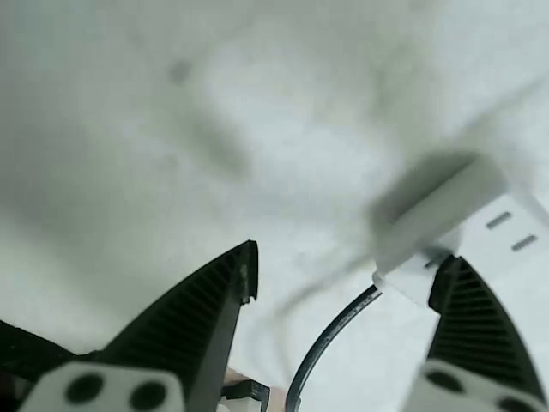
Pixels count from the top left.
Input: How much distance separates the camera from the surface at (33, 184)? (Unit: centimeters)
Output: 15.1 cm
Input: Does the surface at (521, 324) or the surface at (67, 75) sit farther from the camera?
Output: the surface at (521, 324)
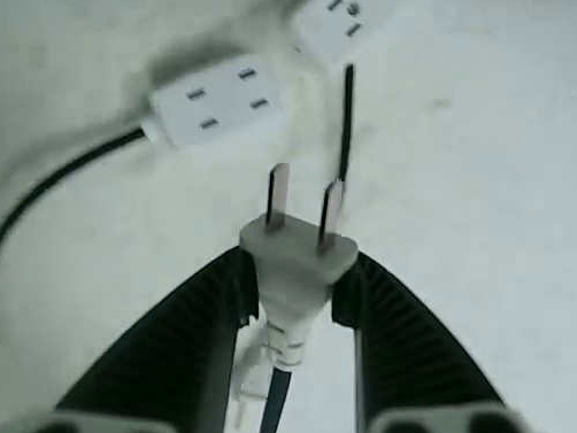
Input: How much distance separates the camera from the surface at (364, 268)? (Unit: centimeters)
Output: 12.4 cm
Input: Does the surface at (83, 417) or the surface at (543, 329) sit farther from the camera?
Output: the surface at (543, 329)
